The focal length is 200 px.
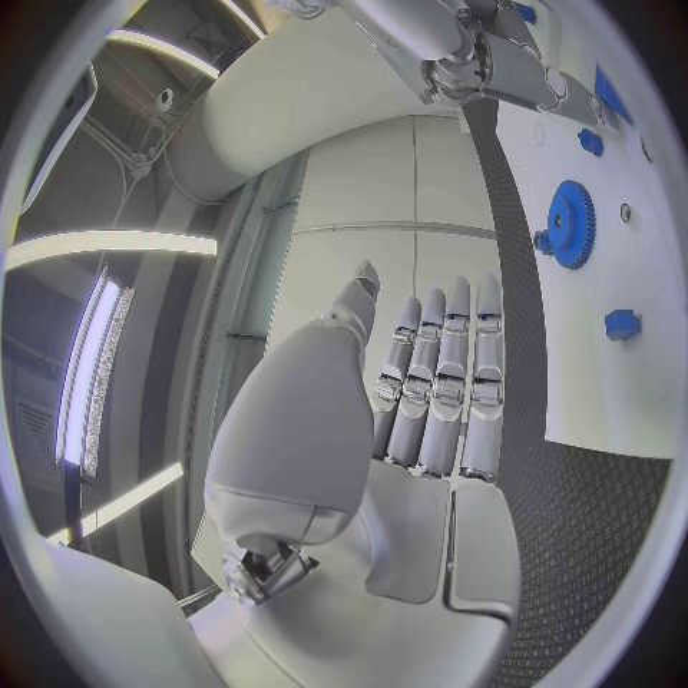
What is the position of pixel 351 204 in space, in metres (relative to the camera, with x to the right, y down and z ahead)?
(0.030, -0.789, 1.204)

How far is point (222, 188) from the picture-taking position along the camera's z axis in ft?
4.546

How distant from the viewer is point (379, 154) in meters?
1.185

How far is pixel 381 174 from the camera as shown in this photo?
115.6cm

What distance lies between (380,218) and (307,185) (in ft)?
2.359

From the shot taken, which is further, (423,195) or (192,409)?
(192,409)

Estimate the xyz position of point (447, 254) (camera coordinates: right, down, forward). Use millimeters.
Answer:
(570, -420, 967)

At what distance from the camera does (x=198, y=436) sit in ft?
4.727

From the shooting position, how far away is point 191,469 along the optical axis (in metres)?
1.355

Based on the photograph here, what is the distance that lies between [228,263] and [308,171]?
101.7cm

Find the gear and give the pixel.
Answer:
(572, 221)

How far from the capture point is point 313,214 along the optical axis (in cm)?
130.5

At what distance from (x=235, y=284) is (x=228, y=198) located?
2.570 feet

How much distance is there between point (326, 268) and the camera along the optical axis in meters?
1.206

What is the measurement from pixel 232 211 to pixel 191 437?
1.790m

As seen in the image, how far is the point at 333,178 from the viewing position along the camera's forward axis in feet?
4.232

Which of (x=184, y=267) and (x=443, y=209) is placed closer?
(x=443, y=209)

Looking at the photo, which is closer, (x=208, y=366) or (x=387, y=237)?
(x=387, y=237)
